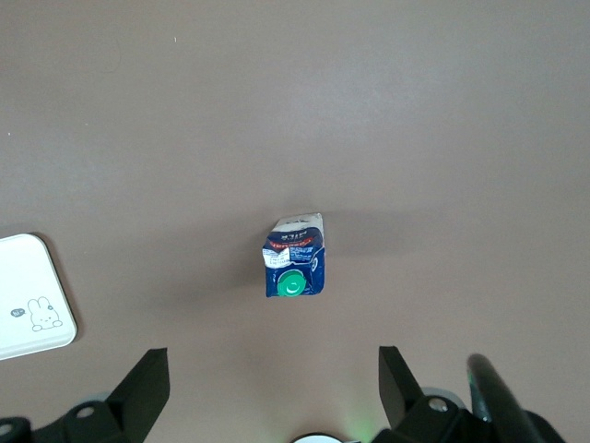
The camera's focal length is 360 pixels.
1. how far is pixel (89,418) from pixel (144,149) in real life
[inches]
Approximately 22 inches
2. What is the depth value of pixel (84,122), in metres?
Approximately 0.59 metres
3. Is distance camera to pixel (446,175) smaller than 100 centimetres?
Yes
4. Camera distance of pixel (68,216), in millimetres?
Approximately 620 millimetres
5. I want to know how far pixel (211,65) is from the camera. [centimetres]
Approximately 56 centimetres
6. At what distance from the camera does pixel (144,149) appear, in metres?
Approximately 0.59 metres
